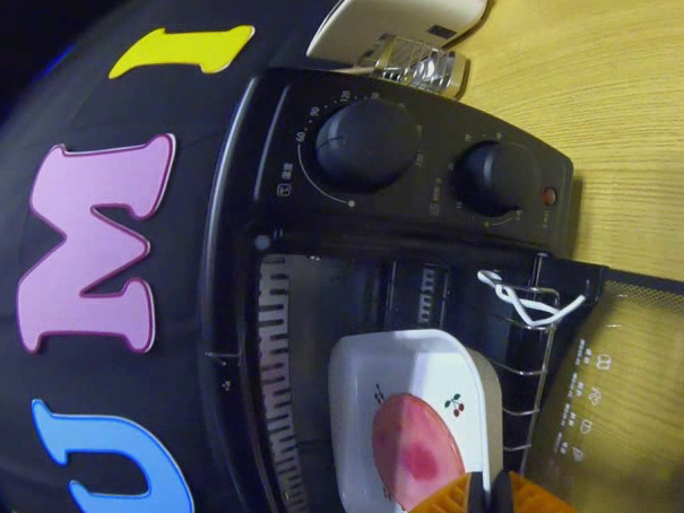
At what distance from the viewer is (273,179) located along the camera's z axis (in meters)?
0.126

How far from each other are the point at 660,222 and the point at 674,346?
0.080m

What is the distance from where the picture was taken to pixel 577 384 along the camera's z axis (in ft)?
0.580

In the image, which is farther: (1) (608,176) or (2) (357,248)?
(1) (608,176)

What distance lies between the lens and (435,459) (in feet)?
0.512

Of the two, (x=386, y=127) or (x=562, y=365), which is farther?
(x=562, y=365)

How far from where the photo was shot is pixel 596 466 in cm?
15.0

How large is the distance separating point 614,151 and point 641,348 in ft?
0.461

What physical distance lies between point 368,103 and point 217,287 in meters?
0.087

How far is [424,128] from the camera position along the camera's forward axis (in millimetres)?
141

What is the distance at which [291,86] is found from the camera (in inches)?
4.85

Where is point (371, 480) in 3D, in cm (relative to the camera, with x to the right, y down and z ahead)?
(0.6, 16.5, 20.3)

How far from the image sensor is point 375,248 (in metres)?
0.147

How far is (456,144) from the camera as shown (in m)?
0.147

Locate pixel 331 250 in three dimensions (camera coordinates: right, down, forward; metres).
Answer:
(-0.004, -0.003, 0.142)

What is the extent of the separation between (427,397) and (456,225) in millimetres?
99

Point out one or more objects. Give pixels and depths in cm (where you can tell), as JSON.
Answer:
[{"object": "black toaster oven", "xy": [394, 234], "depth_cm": 14.6}, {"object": "cream-coloured appliance", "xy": [406, 8]}, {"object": "white dish", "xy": [394, 382], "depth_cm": 19.7}]

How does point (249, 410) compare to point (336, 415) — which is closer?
point (249, 410)
